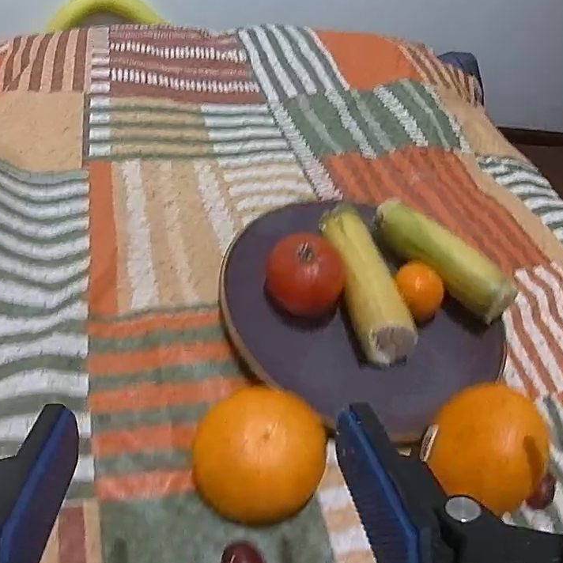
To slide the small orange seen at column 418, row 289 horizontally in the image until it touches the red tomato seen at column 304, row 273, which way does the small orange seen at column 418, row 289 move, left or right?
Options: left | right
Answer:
left
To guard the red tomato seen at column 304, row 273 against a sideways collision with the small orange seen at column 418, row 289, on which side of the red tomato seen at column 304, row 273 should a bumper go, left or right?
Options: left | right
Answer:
right
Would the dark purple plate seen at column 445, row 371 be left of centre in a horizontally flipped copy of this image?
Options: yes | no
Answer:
yes
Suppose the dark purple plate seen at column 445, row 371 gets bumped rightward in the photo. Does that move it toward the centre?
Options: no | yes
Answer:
no
